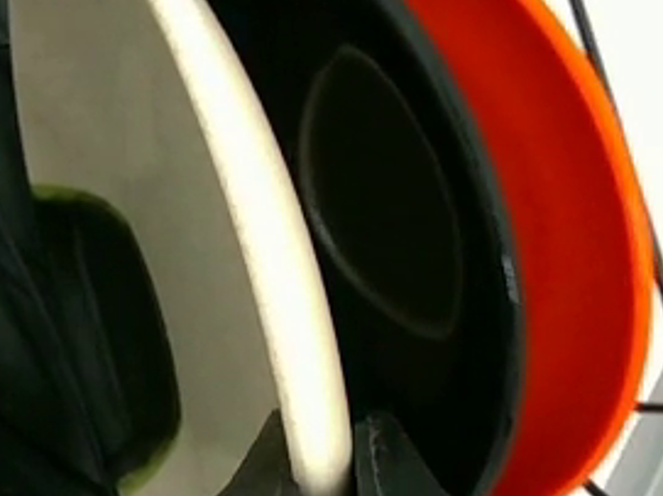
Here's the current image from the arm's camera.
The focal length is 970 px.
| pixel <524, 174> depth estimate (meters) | 0.178 |
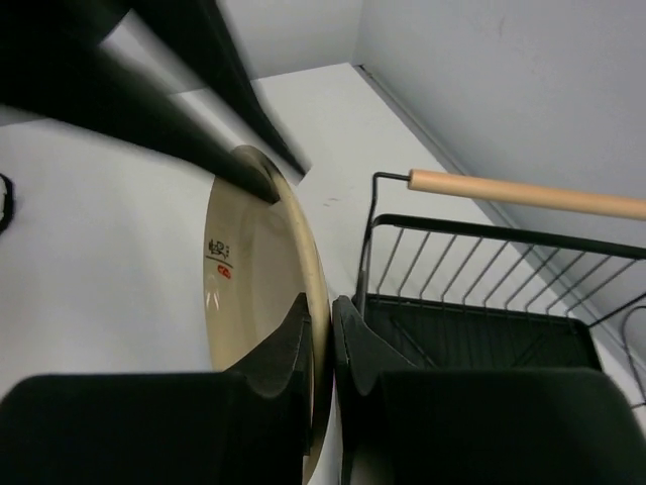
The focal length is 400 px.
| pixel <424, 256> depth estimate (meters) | 0.576 |
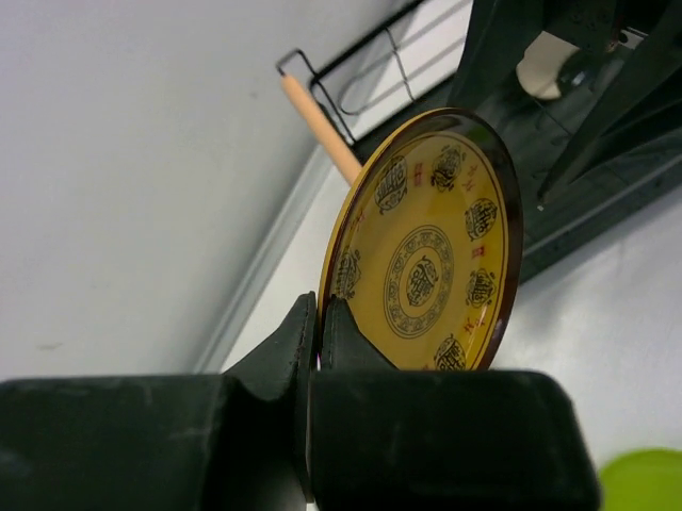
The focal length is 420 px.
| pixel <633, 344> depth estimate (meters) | 0.450 |
